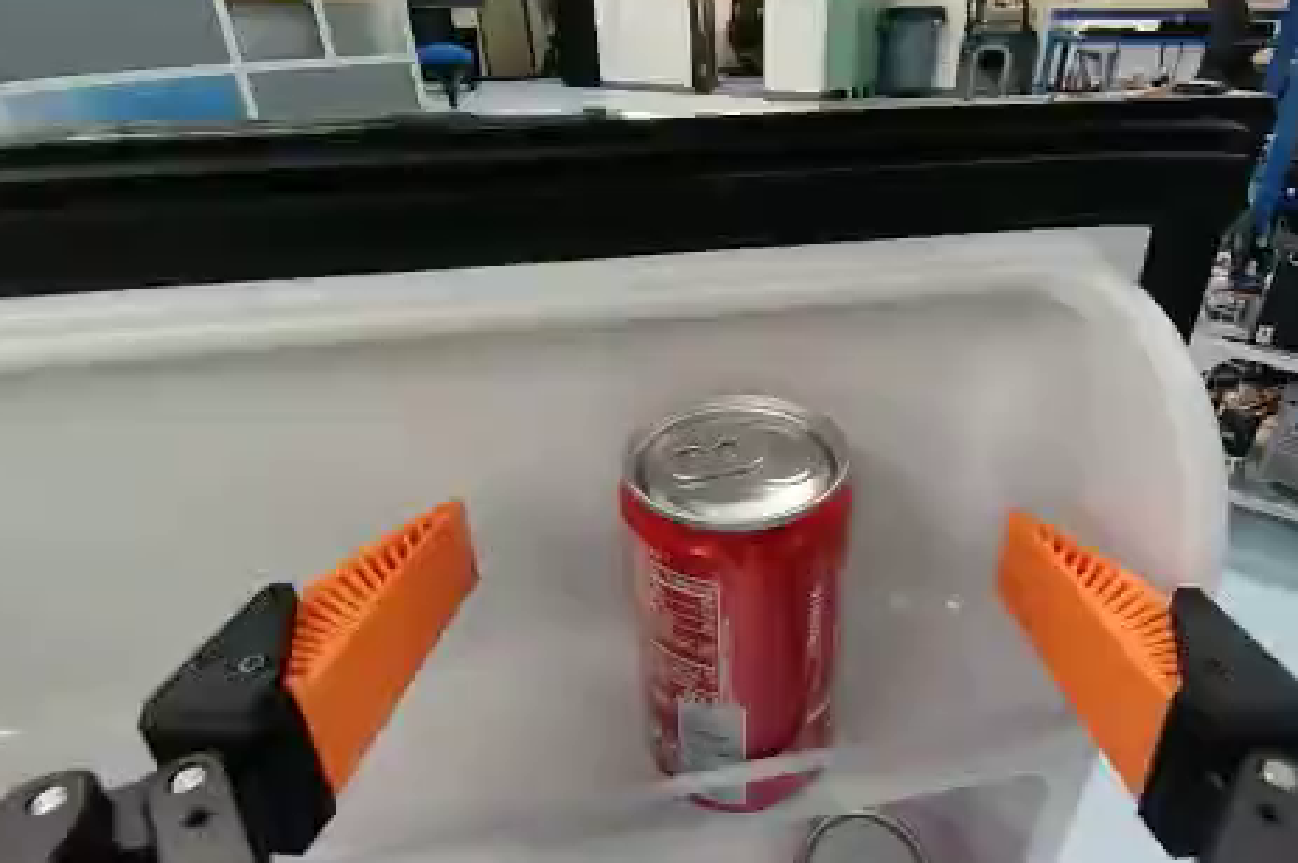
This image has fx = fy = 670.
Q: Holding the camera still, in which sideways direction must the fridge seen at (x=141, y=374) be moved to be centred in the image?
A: right
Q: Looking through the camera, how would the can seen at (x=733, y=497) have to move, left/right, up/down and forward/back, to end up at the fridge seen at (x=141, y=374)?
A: left by 139 millimetres, up by 28 millimetres and forward by 5 millimetres
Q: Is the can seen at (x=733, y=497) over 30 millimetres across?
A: yes
